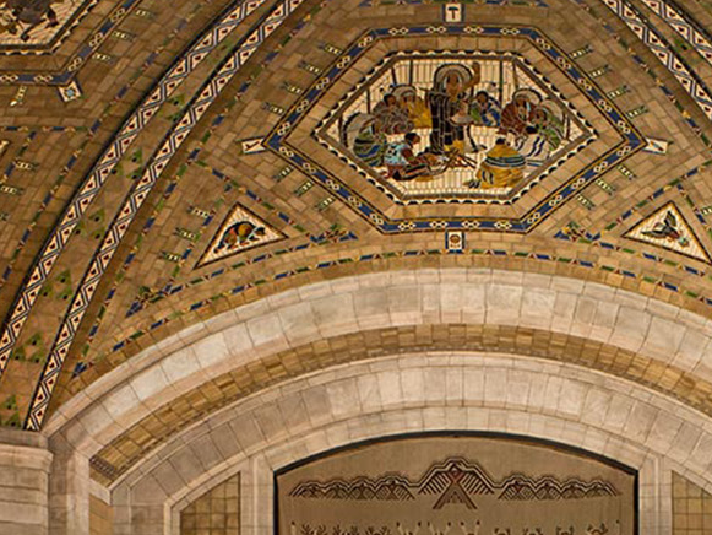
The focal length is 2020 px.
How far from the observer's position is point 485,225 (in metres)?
16.6

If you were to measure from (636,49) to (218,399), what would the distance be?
21.7ft

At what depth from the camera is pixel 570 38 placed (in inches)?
578

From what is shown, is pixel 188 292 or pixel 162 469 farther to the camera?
pixel 162 469

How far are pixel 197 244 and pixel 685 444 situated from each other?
240 inches

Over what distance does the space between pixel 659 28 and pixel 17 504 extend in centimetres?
652

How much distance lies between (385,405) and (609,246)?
4.24 m

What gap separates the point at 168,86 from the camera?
14.8 metres

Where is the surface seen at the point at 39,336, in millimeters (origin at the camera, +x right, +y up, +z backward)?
(-2522, -557, -16300)

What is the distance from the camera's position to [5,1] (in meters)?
13.5

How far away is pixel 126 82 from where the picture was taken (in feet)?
48.1

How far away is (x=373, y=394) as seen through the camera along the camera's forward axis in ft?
65.5

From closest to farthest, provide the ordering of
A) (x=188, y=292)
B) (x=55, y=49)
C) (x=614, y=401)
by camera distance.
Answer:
(x=55, y=49), (x=188, y=292), (x=614, y=401)

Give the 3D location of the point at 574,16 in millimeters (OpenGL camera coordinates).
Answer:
(1549, 1775, -14426)

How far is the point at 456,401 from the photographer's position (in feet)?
66.1

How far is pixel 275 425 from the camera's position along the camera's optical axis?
1996 cm

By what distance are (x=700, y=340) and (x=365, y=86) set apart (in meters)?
3.94

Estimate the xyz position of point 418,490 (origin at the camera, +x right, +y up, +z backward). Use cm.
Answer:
(63, -226, -2047)

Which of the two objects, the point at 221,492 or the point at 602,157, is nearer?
the point at 602,157

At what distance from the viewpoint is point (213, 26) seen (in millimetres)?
14335

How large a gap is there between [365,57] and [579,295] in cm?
339

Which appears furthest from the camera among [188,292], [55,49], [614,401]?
[614,401]

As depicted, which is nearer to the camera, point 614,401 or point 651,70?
point 651,70
